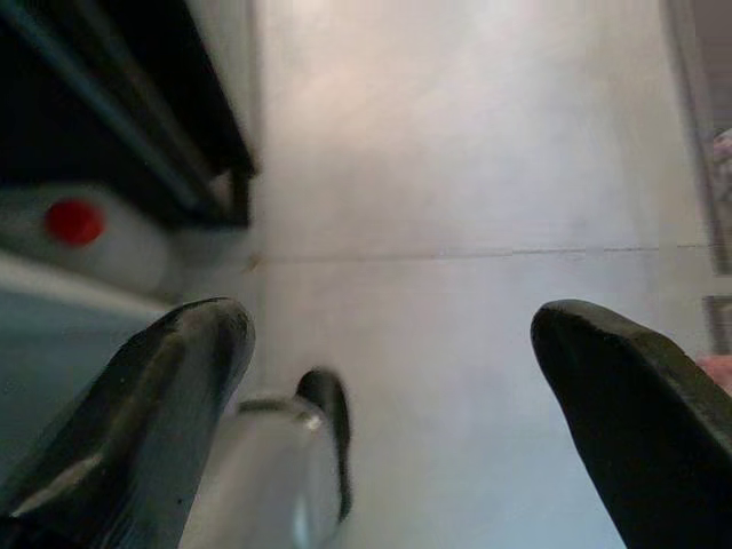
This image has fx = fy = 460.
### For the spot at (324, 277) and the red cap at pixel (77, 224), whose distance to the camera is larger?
The more distant is the spot at (324, 277).

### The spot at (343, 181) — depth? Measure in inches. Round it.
It's about 27 inches away.

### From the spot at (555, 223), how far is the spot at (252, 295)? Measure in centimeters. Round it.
roughly 45 centimeters

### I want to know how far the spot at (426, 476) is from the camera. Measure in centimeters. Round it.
Close to 63 centimeters.

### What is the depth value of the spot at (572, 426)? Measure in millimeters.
Looks like 90 millimeters.

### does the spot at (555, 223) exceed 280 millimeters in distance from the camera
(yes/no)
yes

